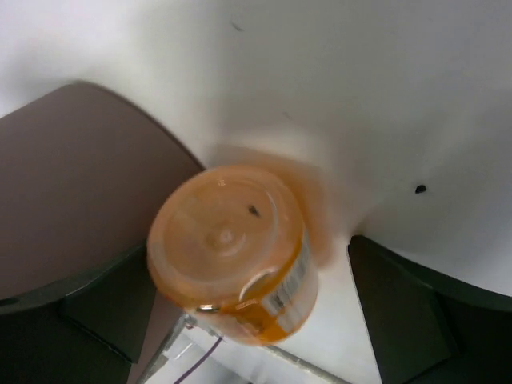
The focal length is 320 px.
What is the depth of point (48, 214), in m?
0.129
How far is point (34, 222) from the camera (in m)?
0.126
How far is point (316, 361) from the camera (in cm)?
37.5
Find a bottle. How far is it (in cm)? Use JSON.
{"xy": [230, 258], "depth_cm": 10.5}
